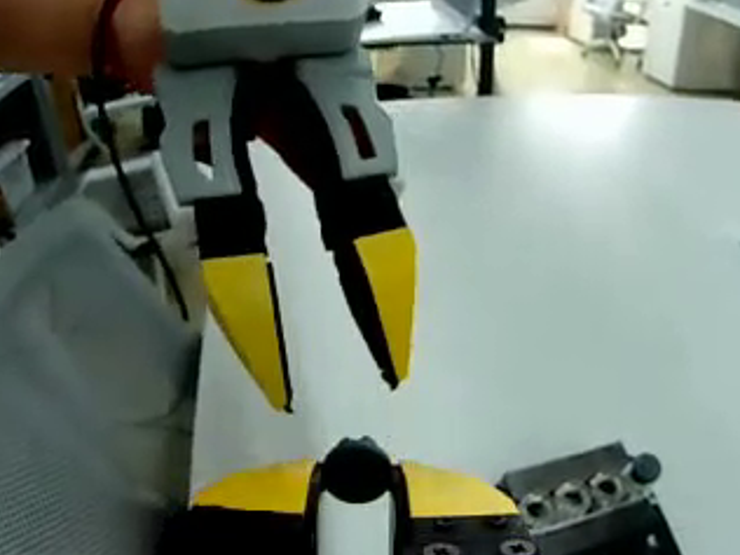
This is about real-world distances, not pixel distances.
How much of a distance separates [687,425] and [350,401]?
26.3cm

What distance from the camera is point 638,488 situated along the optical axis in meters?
0.237

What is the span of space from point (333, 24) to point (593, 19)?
437.6 cm

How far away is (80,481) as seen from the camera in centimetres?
25.6

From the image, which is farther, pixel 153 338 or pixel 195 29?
pixel 153 338

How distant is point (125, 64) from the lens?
0.214 m

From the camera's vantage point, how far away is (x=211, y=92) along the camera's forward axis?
0.167 m

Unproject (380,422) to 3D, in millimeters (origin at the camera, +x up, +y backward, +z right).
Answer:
(-103, -341, 8)

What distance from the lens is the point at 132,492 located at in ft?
0.930

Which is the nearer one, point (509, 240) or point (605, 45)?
point (509, 240)

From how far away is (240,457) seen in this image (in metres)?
0.317

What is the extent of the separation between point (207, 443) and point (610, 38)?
4421mm

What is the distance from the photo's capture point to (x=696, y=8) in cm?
253.6

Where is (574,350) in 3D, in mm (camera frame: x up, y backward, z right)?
(-63, -387, 169)

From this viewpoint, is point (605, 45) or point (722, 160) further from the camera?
point (605, 45)

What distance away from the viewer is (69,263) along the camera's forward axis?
30.4 centimetres

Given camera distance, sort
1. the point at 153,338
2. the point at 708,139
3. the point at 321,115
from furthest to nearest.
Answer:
the point at 708,139, the point at 153,338, the point at 321,115

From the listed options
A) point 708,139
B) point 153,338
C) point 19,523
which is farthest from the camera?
point 708,139

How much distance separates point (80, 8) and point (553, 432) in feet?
1.346

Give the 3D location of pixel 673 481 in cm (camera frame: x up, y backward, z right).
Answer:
(-14.9, -28.5, 21.4)

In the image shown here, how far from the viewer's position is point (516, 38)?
13.066ft

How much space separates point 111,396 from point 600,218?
0.520 meters

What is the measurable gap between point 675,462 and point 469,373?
0.177 m
